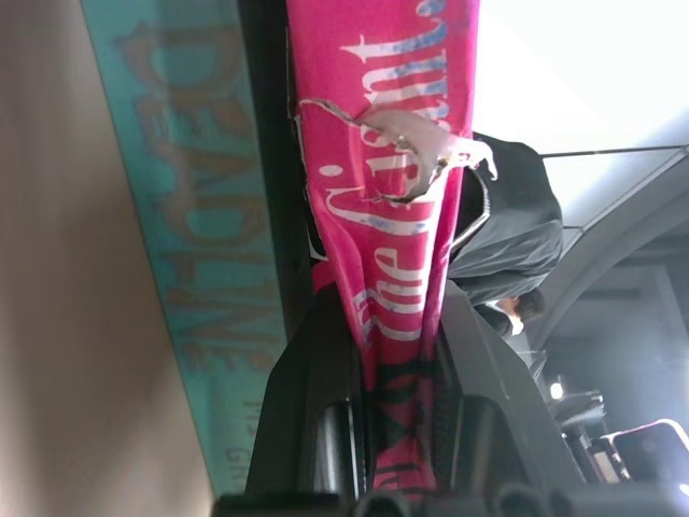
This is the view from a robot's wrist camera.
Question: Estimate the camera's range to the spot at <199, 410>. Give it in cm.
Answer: The depth is 10.6cm.

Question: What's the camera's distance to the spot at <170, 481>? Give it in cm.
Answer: 9.7cm or so.

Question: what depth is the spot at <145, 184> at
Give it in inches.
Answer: Approximately 3.4in.

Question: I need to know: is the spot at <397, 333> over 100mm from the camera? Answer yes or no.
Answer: No.

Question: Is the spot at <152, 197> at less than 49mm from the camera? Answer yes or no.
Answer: No.

